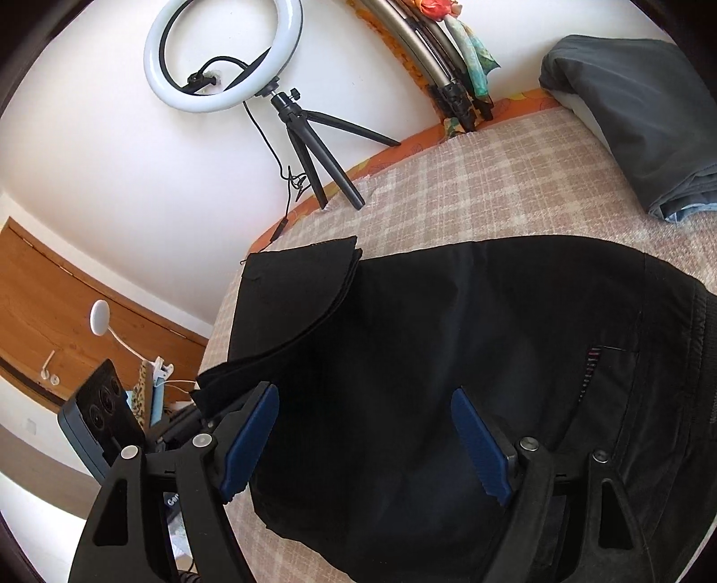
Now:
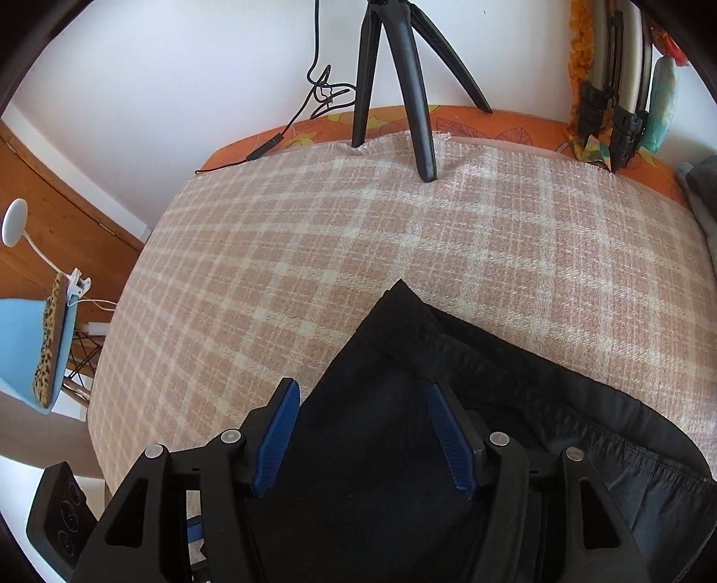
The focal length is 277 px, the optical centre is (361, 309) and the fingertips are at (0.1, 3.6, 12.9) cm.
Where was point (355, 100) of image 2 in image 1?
[310, 180]
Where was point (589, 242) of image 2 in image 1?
[450, 187]
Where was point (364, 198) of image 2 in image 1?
[330, 235]
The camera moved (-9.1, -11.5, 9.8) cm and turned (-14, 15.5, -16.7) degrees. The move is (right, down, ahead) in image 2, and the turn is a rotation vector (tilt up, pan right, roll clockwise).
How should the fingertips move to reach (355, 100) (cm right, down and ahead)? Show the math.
In image 1: (310, 180)
Lens distortion: significant, but it mostly cancels in the depth
Without the rotation = (310, 180) rotated by (14, -15.5, 16.7) degrees = (273, 45)
Shift in x = 273 - 355 = -82 px
Pixels from centre = 273 - 361 = -88 px
Depth = (focal length * move right - pixels from centre * move ahead) / shift = (277 * (-9.1) - (-88) * 9.8) / (-82) = (-2520.7 - (-862.4)) / (-82) = -1658.3 / (-82) = 20.2 cm
Right of the camera: about -0.5 cm
Down from the camera: about -19.3 cm
From the fingertips = (right, down, depth) - fingertips = (-0.5, -19.3, 20.2) - (0.1, 3.6, 12.9) = (-0.6, -22.9, 7.3) cm
Between the fingers? no
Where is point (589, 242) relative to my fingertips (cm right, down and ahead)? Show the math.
In image 1: (450, 187)
Lens distortion: too large to triangulate
Depth: about 13.7 cm
Right of the camera: about 15.7 cm
Down from the camera: about -4.6 cm
From the fingertips = (right, down, depth) - fingertips = (15.7, -4.6, 13.7) - (0.1, 3.6, 12.9) = (15.6, -8.2, 0.8) cm
Between the fingers? no
